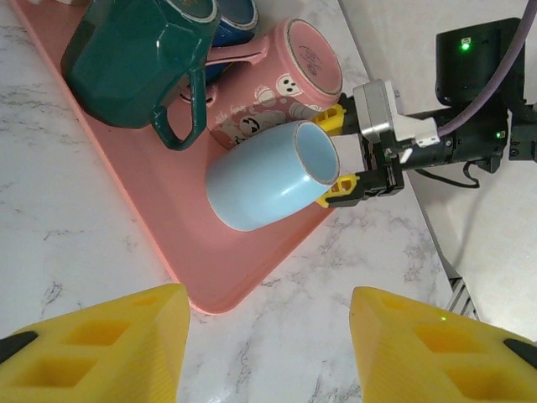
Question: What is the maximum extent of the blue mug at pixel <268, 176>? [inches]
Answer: 4.8 in

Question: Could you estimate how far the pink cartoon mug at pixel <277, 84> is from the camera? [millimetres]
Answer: 265 mm

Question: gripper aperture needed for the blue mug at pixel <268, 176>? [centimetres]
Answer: 7.5 cm

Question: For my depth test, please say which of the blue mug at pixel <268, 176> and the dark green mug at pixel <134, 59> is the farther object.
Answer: the blue mug

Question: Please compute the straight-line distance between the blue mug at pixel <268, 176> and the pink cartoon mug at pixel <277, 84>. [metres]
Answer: 0.075 m

